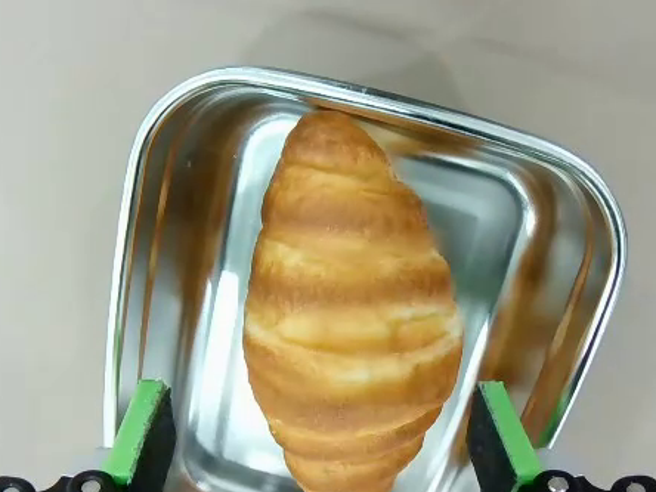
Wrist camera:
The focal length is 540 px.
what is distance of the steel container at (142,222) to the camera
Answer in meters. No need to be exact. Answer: 0.14m
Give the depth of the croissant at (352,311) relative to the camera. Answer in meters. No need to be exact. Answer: 0.14m
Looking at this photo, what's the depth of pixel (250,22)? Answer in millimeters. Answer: 164mm
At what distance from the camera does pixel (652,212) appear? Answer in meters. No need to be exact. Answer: 0.16m
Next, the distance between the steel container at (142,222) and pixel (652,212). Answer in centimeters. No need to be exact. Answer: 17cm
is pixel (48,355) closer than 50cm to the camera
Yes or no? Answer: Yes
